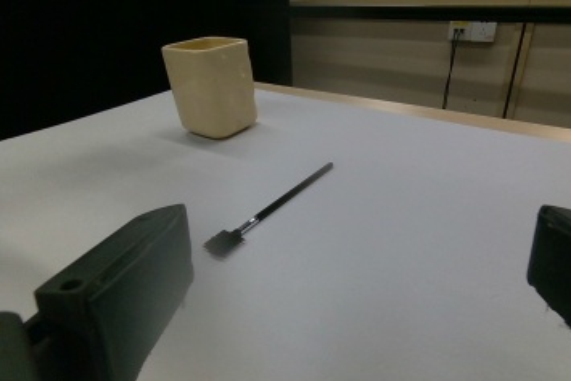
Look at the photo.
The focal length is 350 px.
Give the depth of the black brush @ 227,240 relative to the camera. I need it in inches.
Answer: 10.7 in
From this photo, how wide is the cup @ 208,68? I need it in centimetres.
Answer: 9.7 cm
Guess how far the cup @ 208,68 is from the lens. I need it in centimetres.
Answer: 39.5 cm
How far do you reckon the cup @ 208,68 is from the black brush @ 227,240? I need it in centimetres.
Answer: 22.3 cm
